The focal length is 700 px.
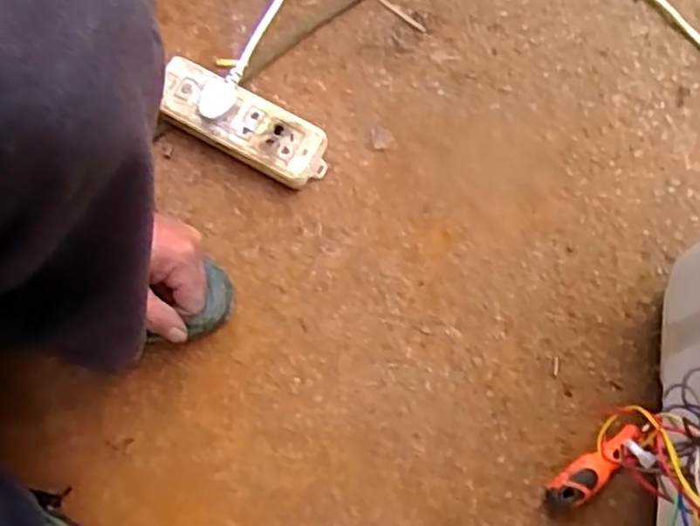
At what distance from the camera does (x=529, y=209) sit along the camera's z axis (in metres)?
0.671

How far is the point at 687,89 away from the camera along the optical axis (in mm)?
692

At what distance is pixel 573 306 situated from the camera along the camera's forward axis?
0.632 meters

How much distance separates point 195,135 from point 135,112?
451 mm

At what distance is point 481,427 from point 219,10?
50.6cm

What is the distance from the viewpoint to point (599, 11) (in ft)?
2.368

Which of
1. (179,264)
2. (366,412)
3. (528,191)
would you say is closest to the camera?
(179,264)

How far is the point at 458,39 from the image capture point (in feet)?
2.362

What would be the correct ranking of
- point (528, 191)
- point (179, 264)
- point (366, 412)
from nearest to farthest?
point (179, 264)
point (366, 412)
point (528, 191)

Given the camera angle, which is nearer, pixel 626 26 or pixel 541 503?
pixel 541 503

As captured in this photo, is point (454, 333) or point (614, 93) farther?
point (614, 93)

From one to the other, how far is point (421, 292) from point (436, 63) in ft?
0.797

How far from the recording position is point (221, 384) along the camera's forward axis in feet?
2.065

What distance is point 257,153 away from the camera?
25.82 inches

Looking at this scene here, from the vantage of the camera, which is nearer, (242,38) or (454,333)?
(454,333)

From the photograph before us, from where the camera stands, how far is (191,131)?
0.693m

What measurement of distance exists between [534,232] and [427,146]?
13.5 centimetres

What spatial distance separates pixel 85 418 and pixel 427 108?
439 mm

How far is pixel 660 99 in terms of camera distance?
69.3cm

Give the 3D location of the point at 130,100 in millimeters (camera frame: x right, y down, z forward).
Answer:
(-78, -58, 247)

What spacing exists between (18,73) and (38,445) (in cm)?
50.2

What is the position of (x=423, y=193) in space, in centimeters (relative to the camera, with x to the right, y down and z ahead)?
(7.2, -6.7, 67.6)

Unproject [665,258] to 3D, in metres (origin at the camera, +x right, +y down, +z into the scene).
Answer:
(0.291, -0.004, 0.641)
